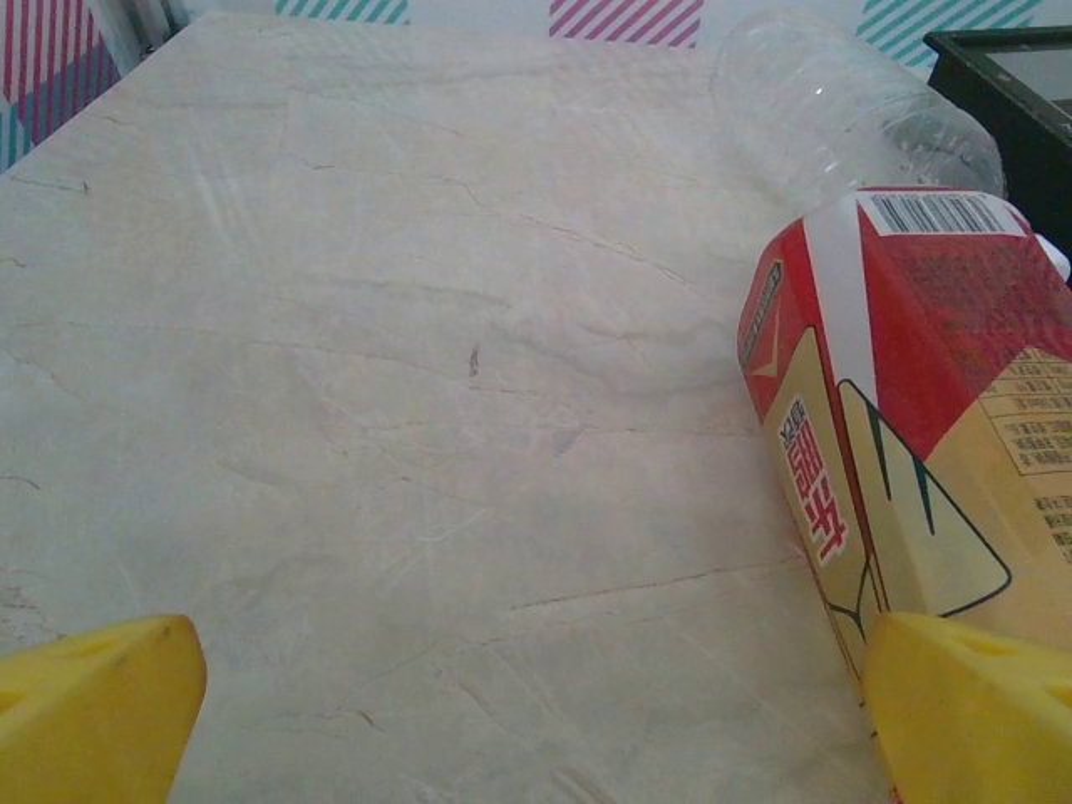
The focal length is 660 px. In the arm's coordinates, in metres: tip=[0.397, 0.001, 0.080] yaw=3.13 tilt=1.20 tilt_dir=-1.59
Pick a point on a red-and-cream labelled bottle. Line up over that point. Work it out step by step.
Red-and-cream labelled bottle: pixel (922, 436)
Spot straight below the gripper: (521, 762)
Gap right in the image ≈ 0.074 m
Gap up in the image ≈ 0.041 m
Image right, in the arm's axes = (cos(yaw), sin(yaw)) = (cos(3.13), sin(3.13)) = (-1.000, 0.012)
Image up, in the arm's axes = (-sin(yaw), cos(yaw)) = (-0.012, -1.000)
Move = gap right × image right + gap up × image up = 0.074 × (-1.000, 0.012) + 0.041 × (-0.012, -1.000) = (-0.074, -0.040) m
Goal = tip + move = (0.397, 0.001) + (-0.074, -0.040) = (0.323, -0.039) m
Distance to move = √((-0.074)² + (-0.040)²) = 0.084 m
Lined up before the move (within 0.02 m)? 0.084 ≥ 0.02, so no
